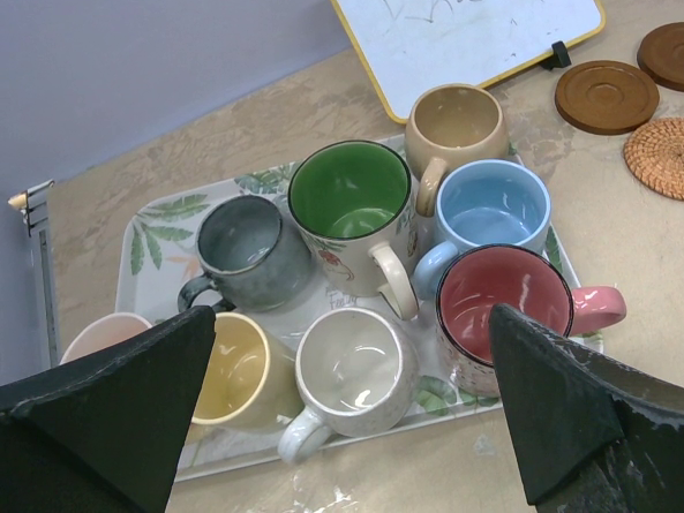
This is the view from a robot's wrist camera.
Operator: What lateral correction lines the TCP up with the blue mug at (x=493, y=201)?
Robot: right by 0.125m
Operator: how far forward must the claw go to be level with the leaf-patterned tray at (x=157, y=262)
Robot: 0.238m
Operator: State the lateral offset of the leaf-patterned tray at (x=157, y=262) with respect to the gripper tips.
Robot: left by 0.233m
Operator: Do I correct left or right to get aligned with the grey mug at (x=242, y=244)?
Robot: left
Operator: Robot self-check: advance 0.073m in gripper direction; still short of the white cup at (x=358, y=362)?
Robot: yes
